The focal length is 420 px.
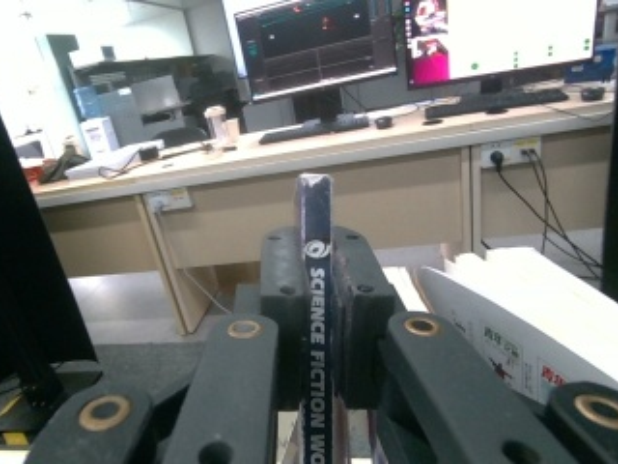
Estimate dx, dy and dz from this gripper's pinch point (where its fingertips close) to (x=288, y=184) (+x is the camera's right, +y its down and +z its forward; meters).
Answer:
(-0.074, -0.173, 1.369)

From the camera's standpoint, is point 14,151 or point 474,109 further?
point 474,109

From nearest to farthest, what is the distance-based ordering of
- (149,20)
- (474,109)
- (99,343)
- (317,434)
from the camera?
(317,434), (474,109), (99,343), (149,20)

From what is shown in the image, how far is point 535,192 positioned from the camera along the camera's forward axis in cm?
141.9

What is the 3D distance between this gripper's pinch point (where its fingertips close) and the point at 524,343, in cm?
12.8

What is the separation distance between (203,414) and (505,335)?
0.182 m

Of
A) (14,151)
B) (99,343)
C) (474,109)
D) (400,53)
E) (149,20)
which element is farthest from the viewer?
(149,20)

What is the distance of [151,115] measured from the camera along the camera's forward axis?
4391mm

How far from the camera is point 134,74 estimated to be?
422.1 centimetres

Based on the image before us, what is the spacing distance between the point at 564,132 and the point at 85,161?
1.836 m

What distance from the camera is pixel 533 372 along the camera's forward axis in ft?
0.622

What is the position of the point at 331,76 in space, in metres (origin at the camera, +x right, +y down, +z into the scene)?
(0.085, -0.628, 1.707)

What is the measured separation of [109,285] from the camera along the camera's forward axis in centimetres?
237.0

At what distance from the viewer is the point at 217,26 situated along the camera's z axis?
13.394 feet

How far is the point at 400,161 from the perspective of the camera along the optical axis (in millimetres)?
1415

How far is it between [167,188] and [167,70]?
10.648 feet

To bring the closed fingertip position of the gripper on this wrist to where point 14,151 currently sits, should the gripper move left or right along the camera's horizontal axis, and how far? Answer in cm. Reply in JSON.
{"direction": "left", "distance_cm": 93.2}

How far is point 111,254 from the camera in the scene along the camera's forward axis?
1669 millimetres

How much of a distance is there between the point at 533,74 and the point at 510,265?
1.656 m

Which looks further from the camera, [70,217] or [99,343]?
[99,343]

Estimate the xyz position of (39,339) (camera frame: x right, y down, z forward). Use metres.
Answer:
(-1.015, 0.404, 1.489)

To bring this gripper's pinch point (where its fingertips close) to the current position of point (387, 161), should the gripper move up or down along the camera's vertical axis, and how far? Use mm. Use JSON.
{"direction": "up", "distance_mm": 240}

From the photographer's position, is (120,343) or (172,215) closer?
(172,215)

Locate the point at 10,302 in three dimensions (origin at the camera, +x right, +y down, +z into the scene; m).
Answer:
(-1.049, 0.248, 1.380)

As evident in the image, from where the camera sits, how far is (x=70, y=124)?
14.228 ft

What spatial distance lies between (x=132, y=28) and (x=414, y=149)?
3864 millimetres

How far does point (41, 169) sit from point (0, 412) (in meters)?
0.988
